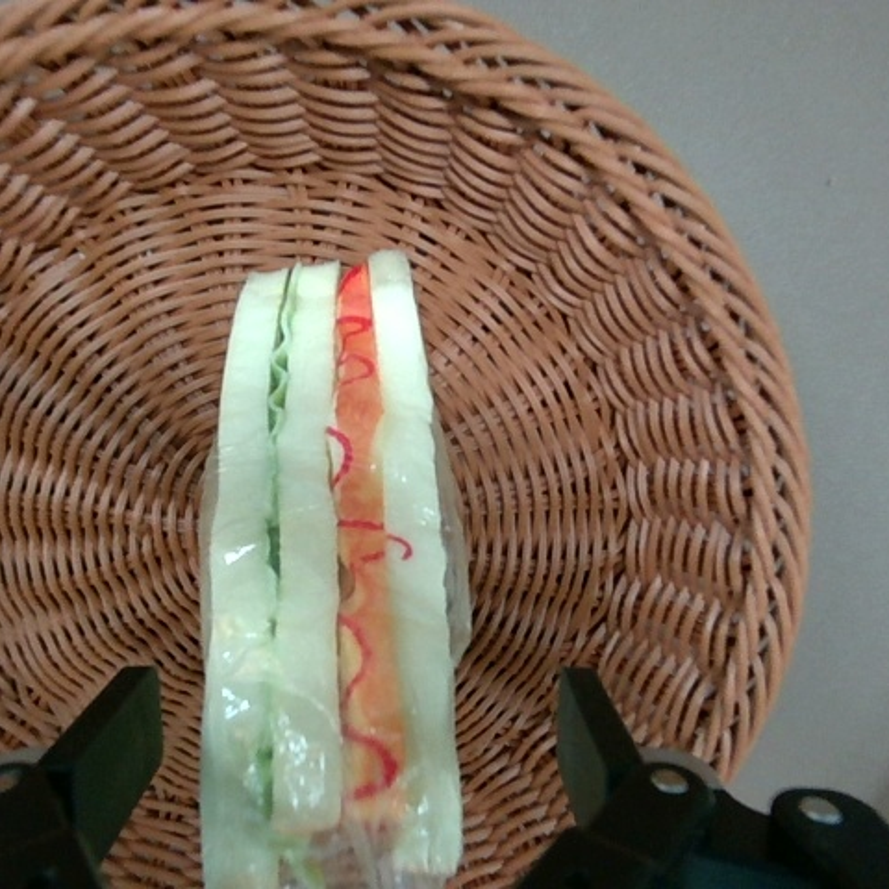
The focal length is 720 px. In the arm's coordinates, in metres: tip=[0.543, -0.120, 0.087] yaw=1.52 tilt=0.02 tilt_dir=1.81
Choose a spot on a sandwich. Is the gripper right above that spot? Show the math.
Sandwich: pixel (330, 593)
Going straight down, the gripper lands at: (364, 684)
Gap right in the image ≈ -0.006 m
Gap up in the image ≈ 0.026 m
Image right, in the arm's axes = (cos(yaw), sin(yaw)) = (cos(1.52), sin(1.52)) = (0.051, 0.999)
Image up, in the arm's axes = (-sin(yaw), cos(yaw)) = (-0.999, 0.051)
Move = gap right × image right + gap up × image up = -0.006 × (0.051, 0.999) + 0.026 × (-0.999, 0.051) = (-0.026, -0.005) m
Goal = tip + move = (0.543, -0.120) + (-0.026, -0.005) = (0.517, -0.125) m
Length of the move = √((-0.026)² + (-0.005)²) = 0.026 m
Lined up (within 0.02 m)? 0.026 ≥ 0.02, so no
